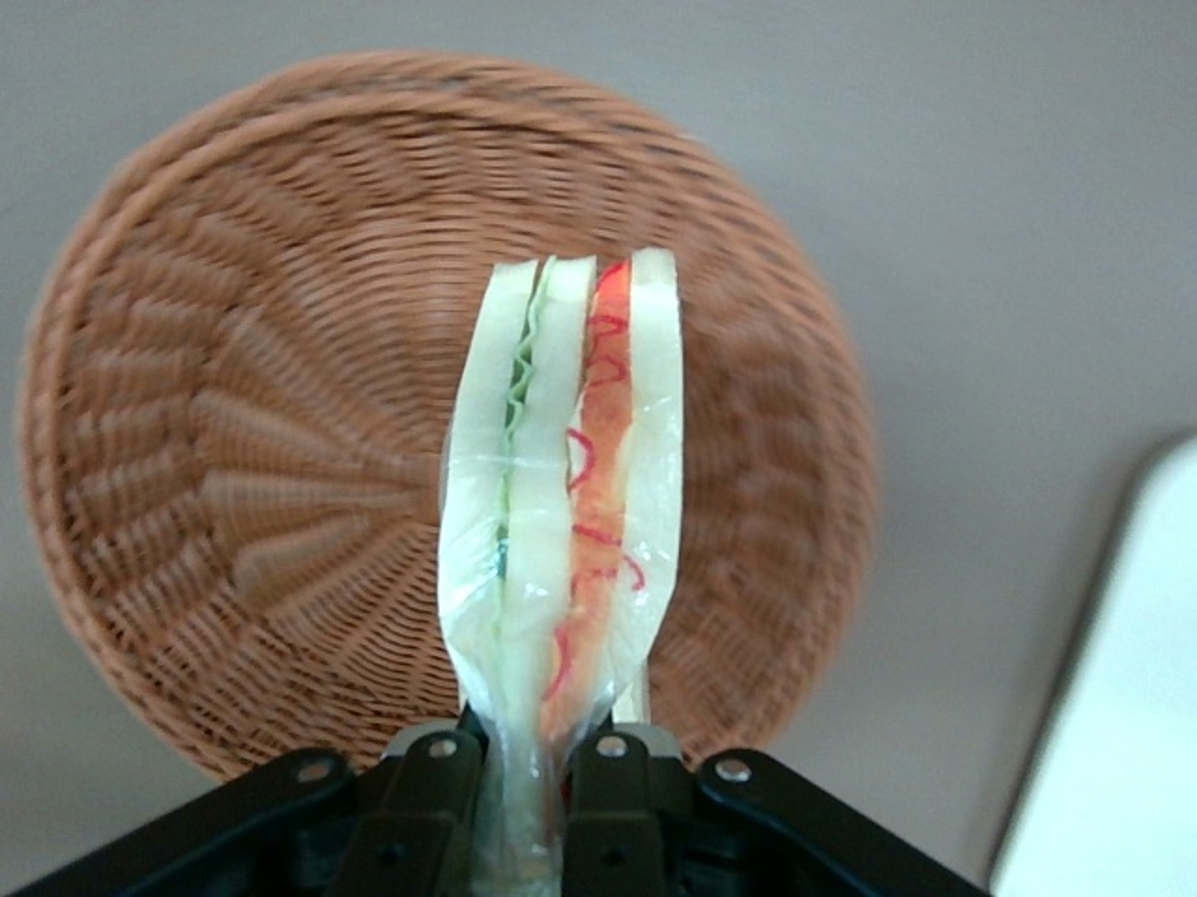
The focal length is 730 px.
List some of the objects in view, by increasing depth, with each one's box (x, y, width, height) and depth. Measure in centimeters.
- brown wicker basket: [22, 52, 853, 725], 28.1 cm
- white tablet: [991, 439, 206, 458], 34.3 cm

